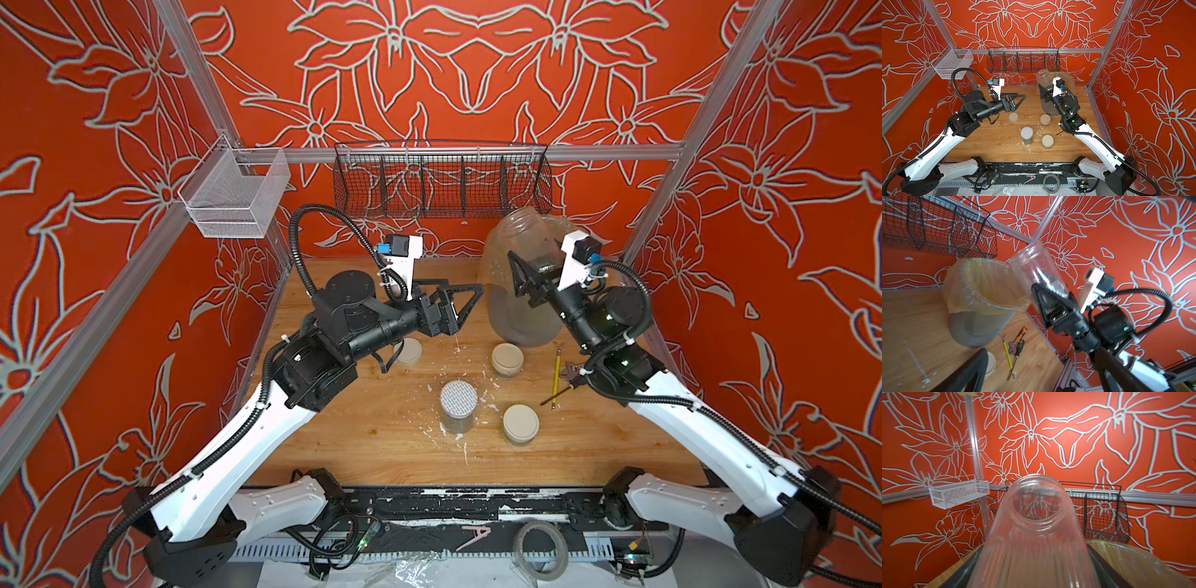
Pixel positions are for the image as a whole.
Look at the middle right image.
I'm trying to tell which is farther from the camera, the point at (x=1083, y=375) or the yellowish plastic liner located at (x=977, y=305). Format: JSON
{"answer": "point at (x=1083, y=375)"}

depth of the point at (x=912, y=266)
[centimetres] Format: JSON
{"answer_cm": 45}

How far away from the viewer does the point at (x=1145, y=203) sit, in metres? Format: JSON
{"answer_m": 0.52}

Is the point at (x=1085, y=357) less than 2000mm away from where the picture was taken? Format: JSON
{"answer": true}

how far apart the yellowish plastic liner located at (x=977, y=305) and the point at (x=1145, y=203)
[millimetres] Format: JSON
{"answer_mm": 831}

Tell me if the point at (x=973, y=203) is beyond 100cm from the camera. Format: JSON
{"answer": false}

